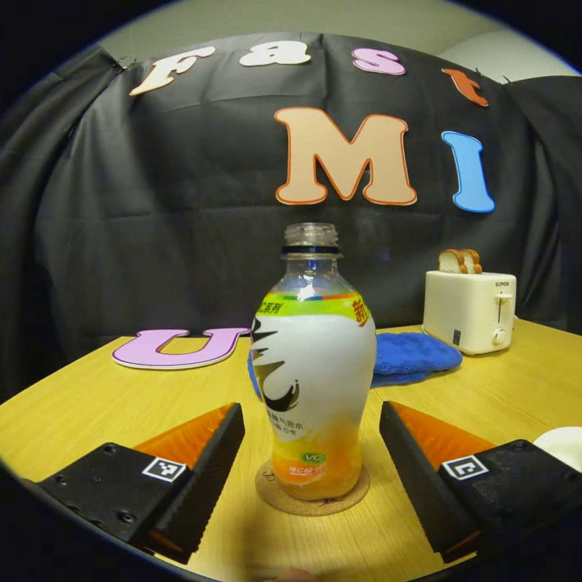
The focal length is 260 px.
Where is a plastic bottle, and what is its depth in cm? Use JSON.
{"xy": [314, 334], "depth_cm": 10.0}
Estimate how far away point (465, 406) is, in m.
0.25
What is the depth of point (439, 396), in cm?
28.9
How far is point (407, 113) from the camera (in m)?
0.58
